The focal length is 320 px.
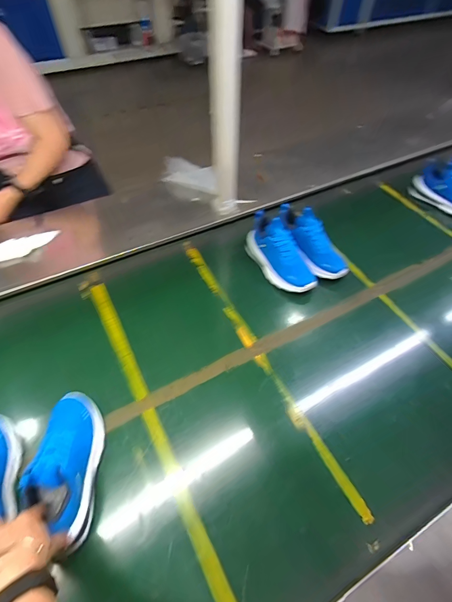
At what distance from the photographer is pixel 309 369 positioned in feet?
2.161

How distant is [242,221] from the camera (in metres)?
0.952

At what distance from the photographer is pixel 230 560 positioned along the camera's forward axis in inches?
18.25

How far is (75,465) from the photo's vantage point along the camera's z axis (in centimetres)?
48.3

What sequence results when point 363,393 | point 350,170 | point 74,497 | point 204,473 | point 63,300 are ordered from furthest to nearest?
point 350,170 → point 63,300 → point 363,393 → point 204,473 → point 74,497

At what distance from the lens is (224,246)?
1.020 m

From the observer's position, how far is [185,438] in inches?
22.55

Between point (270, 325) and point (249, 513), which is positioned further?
point (270, 325)

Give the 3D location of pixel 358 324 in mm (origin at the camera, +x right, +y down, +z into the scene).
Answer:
(295, 51, 717)

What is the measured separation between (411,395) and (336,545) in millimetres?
305

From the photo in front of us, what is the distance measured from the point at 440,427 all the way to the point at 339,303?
32.7 centimetres

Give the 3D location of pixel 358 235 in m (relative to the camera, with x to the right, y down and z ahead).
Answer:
(0.604, -0.298, 1.478)

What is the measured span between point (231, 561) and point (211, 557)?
0.099 ft

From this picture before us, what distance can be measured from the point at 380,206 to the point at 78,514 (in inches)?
48.75

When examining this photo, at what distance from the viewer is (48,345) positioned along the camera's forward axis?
696mm

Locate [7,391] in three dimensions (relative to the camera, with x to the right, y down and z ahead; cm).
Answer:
(-42.8, 17.6, 63.2)

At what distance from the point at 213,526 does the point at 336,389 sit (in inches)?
12.81

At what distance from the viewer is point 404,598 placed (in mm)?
427

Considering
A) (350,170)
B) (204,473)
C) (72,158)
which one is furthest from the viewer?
(350,170)

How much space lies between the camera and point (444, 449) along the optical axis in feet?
1.889

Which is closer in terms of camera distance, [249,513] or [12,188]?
[249,513]

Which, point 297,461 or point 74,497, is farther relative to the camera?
point 297,461

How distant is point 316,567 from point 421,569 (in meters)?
0.140
